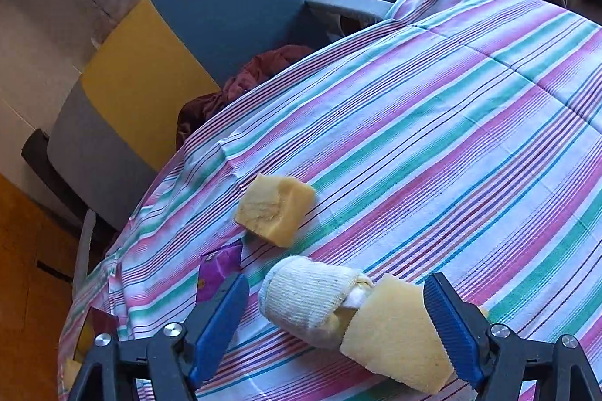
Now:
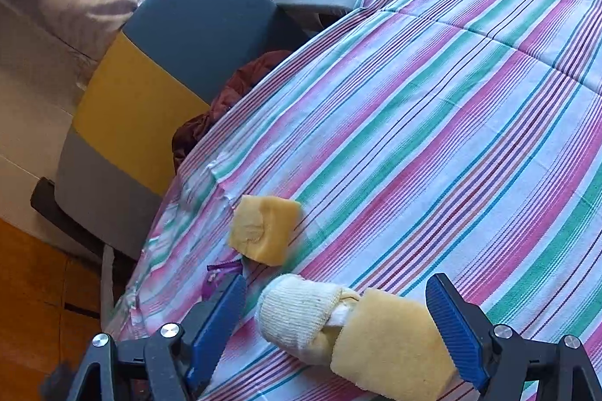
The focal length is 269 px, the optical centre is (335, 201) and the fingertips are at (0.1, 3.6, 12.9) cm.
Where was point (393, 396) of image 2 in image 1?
[404, 380]
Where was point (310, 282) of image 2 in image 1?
[323, 264]
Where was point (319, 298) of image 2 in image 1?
[336, 279]
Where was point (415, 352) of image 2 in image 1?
[431, 338]
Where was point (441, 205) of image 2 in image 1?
[455, 209]
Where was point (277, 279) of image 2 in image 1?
[286, 259]
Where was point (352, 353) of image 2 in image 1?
[365, 336]
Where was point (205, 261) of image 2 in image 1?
[201, 236]
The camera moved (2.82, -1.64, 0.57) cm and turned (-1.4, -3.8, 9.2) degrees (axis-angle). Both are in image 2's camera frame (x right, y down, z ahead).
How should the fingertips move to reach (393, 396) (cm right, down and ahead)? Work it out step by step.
In image 1: (404, 380)
Lens distortion: too large to triangulate
Estimated depth ≈ 10.9 cm
Right of the camera ≈ 3.0 cm
Down from the camera ≈ 10.0 cm
From the fingertips = (right, down, depth) - fingertips = (3.0, 10.0, 10.9) - (0.1, 3.6, 12.9) = (2.9, 6.4, -2.0) cm
Between the fingers? no
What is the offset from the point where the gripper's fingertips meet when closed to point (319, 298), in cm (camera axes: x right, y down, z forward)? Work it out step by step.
In image 1: (336, 279)
Lens distortion: small
Without the rotation = (336, 279) rotated by (1.4, 3.8, -9.2) degrees = (366, 270)
Disparity in x = 366 - 319 = 47 px
Pixels from centre = 366 - 335 = 31 px
Depth = (focal length * move right - pixels from centre * move ahead) / disparity = (269 * 2.82 - 31 * 0.57) / 47 = (758.58 - 17.67) / 47 = 740.91 / 47 = 15.8 cm
Right of the camera ≈ -1.0 cm
Down from the camera ≈ 6.0 cm
From the fingertips = (right, down, depth) - fingertips = (-1.0, 6.0, 15.8) - (0.1, 3.6, 12.9) = (-1.1, 2.4, 2.9) cm
Between the fingers? no
